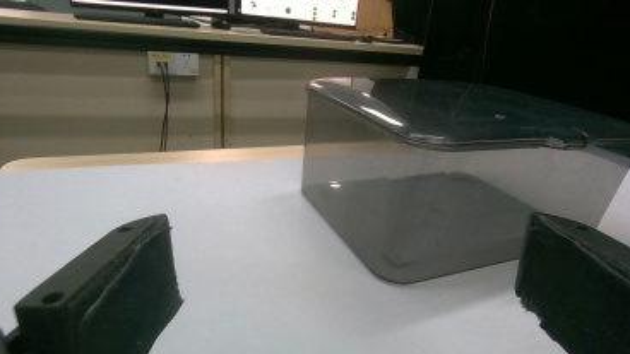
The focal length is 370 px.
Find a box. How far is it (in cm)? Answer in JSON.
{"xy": [440, 158], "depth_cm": 20.5}
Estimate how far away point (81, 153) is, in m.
1.32
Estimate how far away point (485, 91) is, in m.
0.35
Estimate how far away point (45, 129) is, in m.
1.24
